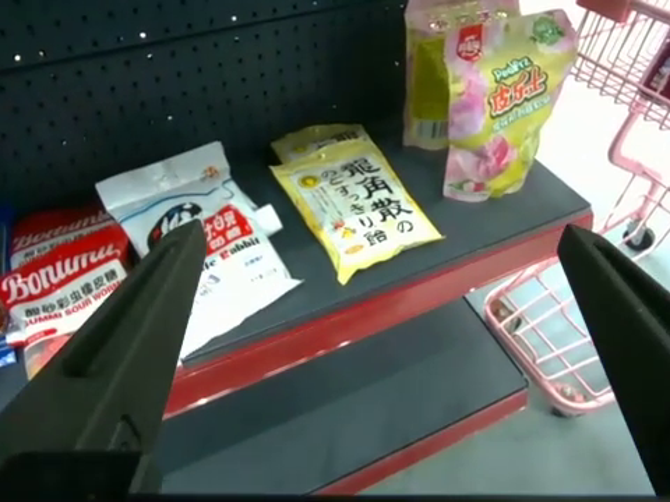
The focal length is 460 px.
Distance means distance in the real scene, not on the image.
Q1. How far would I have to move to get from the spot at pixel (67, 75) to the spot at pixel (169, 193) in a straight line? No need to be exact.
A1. 6 in.

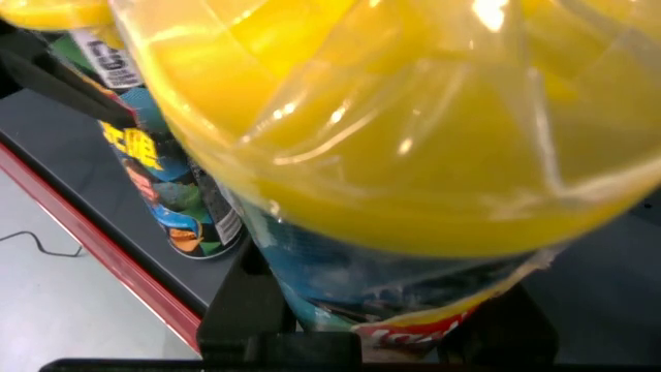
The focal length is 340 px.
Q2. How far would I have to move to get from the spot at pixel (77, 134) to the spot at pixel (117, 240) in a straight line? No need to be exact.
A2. 6 in.

